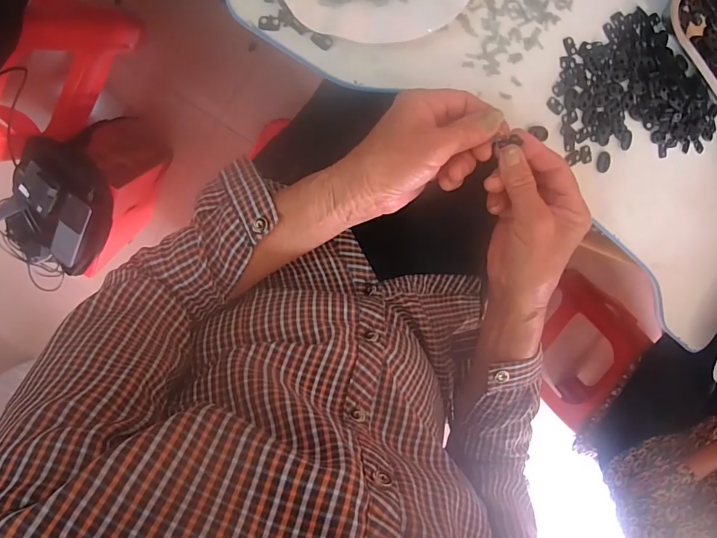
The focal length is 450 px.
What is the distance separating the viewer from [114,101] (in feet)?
3.06

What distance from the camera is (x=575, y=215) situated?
1.007 feet

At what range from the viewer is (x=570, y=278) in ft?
3.79

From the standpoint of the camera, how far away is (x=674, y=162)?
0.42 m

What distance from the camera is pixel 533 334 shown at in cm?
34.6

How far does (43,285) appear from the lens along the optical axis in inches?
27.57

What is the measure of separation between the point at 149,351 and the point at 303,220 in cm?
14.8

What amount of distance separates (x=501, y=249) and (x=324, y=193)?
0.14 metres

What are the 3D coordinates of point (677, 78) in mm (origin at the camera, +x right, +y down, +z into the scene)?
(355, -197, 367)

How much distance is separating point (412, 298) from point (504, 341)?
0.11 m

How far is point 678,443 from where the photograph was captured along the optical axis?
0.70 meters

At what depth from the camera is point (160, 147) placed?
3.248 feet

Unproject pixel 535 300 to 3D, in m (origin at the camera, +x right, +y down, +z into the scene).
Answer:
(0.134, 0.026, 0.322)

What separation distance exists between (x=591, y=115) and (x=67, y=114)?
941 millimetres

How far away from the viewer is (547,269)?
30.8 centimetres

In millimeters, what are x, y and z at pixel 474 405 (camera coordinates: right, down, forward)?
(106, 130, 395)
